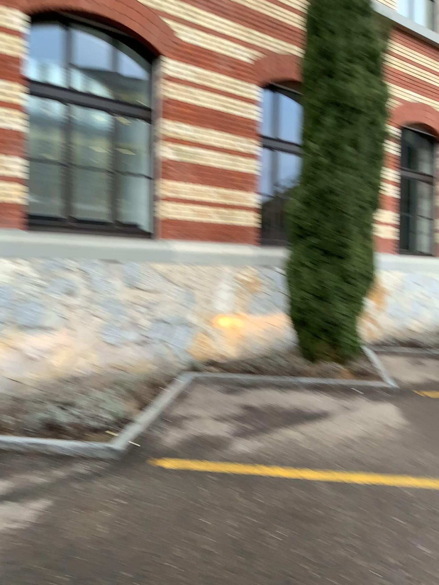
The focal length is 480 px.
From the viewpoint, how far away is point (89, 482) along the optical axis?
10.4 feet

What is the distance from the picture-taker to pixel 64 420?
384 centimetres

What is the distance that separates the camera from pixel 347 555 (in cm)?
231

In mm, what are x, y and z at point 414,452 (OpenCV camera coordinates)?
(1520, 1296, 3773)

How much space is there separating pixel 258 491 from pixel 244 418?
1371 millimetres

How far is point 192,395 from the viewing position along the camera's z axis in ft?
15.7

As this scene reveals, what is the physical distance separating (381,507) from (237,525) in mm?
875

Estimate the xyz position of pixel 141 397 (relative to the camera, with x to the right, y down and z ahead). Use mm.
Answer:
(-724, 1052, 4570)

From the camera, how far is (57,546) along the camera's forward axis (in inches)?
93.7

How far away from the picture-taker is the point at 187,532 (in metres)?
2.51

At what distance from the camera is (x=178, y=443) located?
378 cm

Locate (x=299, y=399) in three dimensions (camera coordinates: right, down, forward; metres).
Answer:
(0.80, 1.12, 4.76)

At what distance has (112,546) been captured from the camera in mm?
2359

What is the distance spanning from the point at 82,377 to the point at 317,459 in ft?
8.34

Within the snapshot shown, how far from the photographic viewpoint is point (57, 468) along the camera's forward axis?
3344 mm
